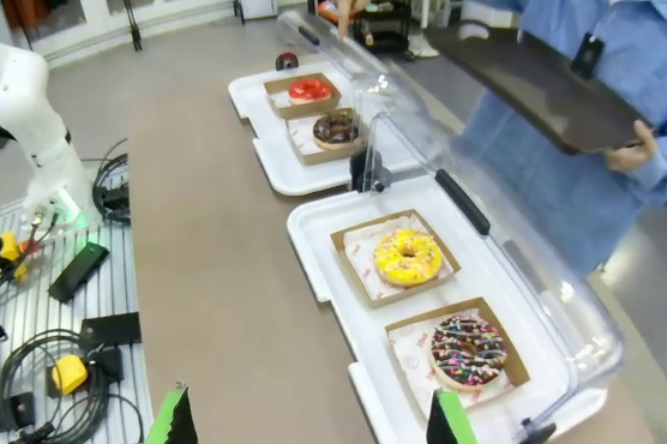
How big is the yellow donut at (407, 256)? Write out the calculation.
Real size ≈ 9.2 cm
Edge pixels: (374, 258), (440, 258)
Size in the image = 440 - 374 = 66 px
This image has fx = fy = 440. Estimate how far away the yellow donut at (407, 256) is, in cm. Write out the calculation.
Depth = focal length · real size / size in the image = 440 · 9.2 / 66 = 61.3 cm
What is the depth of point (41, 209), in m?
0.871
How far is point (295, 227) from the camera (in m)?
0.640
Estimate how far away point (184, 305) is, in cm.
59.6
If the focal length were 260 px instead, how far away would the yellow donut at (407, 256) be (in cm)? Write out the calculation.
Depth = focal length · real size / size in the image = 260 · 9.2 / 66 = 36.2 cm
